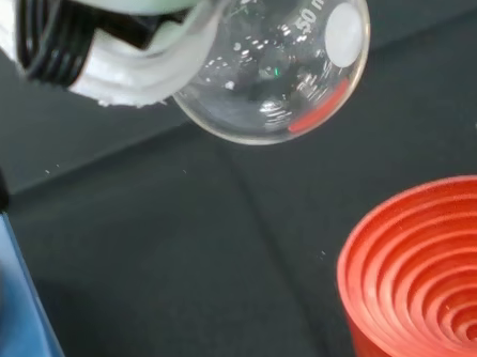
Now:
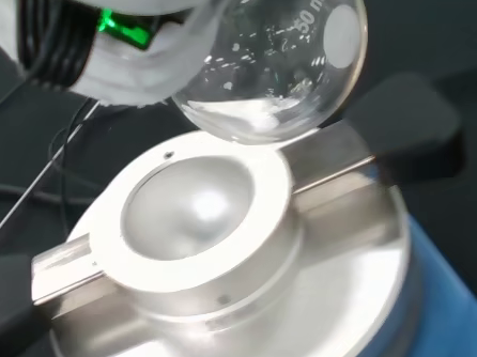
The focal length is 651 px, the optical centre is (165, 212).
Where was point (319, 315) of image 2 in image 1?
out of view
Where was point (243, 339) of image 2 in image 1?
out of view
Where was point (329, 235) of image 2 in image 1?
out of view
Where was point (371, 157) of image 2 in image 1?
out of view
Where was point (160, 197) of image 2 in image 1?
out of view
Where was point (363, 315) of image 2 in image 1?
out of view
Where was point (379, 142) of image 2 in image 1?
out of view
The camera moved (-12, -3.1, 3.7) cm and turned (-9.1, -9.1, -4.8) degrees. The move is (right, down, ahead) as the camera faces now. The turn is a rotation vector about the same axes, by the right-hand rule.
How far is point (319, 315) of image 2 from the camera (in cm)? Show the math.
Match in image 1: out of view, so can't triangulate
Depth by eye ≈ 21.6 cm
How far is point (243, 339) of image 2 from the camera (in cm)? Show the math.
Match in image 1: out of view, so can't triangulate
Depth by eye ≈ 21.9 cm
